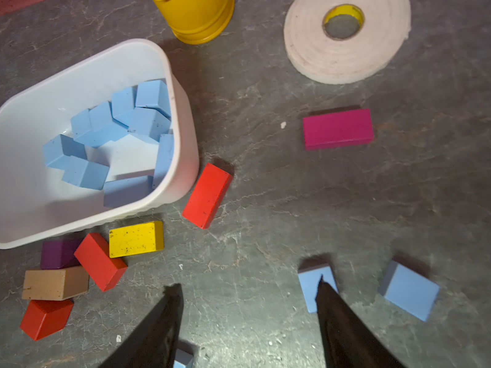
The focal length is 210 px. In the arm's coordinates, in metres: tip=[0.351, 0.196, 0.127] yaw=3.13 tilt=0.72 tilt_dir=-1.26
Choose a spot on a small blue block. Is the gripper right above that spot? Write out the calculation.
Small blue block: at (125, 190)
Spot straight below the gripper: (279, 262)
Offset right in the picture ≈ -0.172 m
Offset up in the picture ≈ 0.067 m
Picture right, in the arm's axes = (cos(yaw), sin(yaw)) = (cos(3.13), sin(3.13)) = (-1.000, 0.012)
Picture up, in the arm's axes = (-sin(yaw), cos(yaw)) = (-0.012, -1.000)
Move = offset right × picture right + offset up × picture up = -0.172 × (-1.000, 0.012) + 0.067 × (-0.012, -1.000) = (0.171, -0.069) m
Target = tip + move = (0.351, 0.196) + (0.171, -0.069) = (0.522, 0.127) m
Distance to move = √(0.171² + (-0.069)²) = 0.184 m
Lined up (within 0.02 m)? 0.184 ≥ 0.02, so no
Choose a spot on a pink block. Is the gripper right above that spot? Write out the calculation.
Pink block: at (338, 129)
Spot straight below the gripper: (279, 262)
Offset right in the picture ≈ 0.060 m
Offset up in the picture ≈ 0.116 m
Picture right, in the arm's axes = (cos(yaw), sin(yaw)) = (cos(3.13), sin(3.13)) = (-1.000, 0.012)
Picture up, in the arm's axes = (-sin(yaw), cos(yaw)) = (-0.012, -1.000)
Move = offset right × picture right + offset up × picture up = 0.060 × (-1.000, 0.012) + 0.116 × (-0.012, -1.000) = (-0.061, -0.115) m
Target = tip + move = (0.351, 0.196) + (-0.061, -0.115) = (0.290, 0.081) m
Distance to move = √((-0.061)² + (-0.115)²) = 0.130 m
Lined up (within 0.02 m)? 0.130 ≥ 0.02, so no
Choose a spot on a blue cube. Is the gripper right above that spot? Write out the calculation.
Blue cube: at (61, 147)
Spot straight below the gripper: (279, 262)
Offset right in the picture ≈ -0.257 m
Offset up in the picture ≈ 0.117 m
Picture right, in the arm's axes = (cos(yaw), sin(yaw)) = (cos(3.13), sin(3.13)) = (-1.000, 0.012)
Picture up, in the arm's axes = (-sin(yaw), cos(yaw)) = (-0.012, -1.000)
Move = offset right × picture right + offset up × picture up = -0.257 × (-1.000, 0.012) + 0.117 × (-0.012, -1.000) = (0.256, -0.120) m
Target = tip + move = (0.351, 0.196) + (0.256, -0.120) = (0.607, 0.076) m
Distance to move = √(0.256² + (-0.120)²) = 0.283 m
Lined up (within 0.02 m)? 0.283 ≥ 0.02, so no
